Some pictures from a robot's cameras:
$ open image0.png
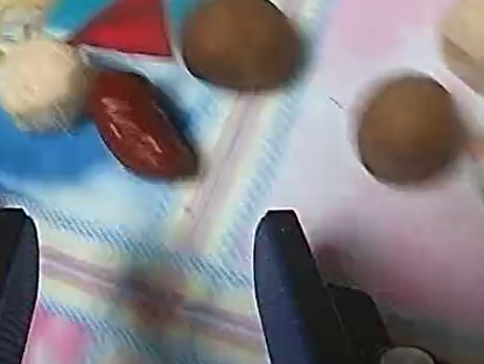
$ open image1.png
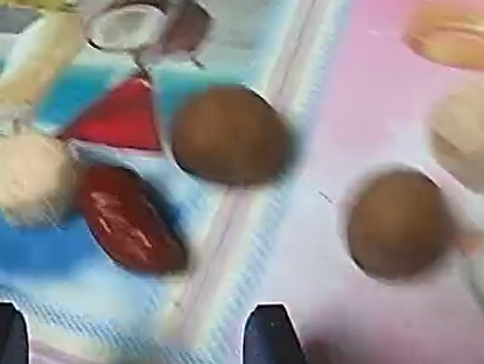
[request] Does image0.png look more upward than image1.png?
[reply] No
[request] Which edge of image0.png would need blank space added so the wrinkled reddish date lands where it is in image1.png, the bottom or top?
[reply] Top
